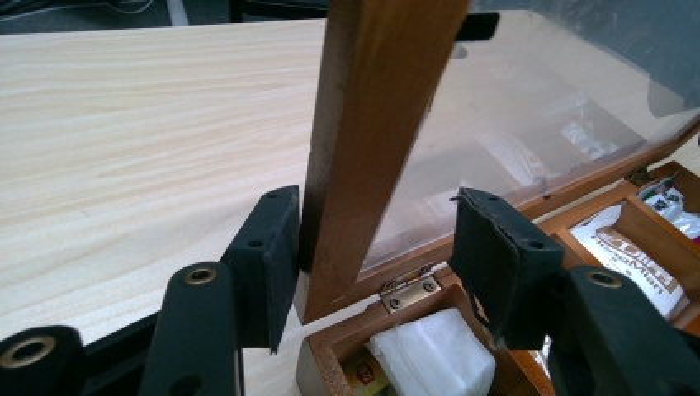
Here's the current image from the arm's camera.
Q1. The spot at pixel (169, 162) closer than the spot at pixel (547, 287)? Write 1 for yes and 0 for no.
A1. 0

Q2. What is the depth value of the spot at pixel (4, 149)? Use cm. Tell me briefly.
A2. Estimated at 20.5 centimeters.

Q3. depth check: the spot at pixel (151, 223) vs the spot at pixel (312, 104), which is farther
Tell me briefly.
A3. The farther one is the spot at pixel (312, 104).

